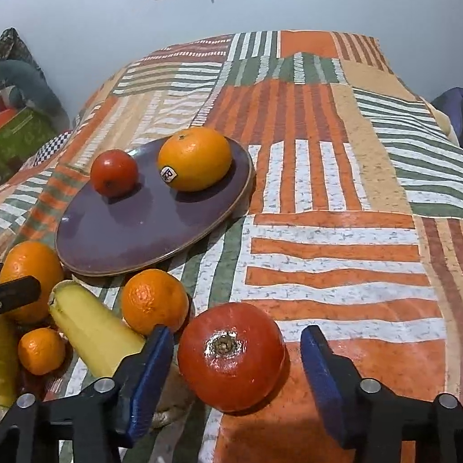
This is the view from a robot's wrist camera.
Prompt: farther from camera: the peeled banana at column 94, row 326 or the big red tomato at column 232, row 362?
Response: peeled banana

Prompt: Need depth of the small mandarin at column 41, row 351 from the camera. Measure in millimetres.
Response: 134

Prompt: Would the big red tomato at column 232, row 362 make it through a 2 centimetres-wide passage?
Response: Nope.

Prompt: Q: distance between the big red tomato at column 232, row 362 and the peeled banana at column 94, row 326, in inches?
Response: 3.2

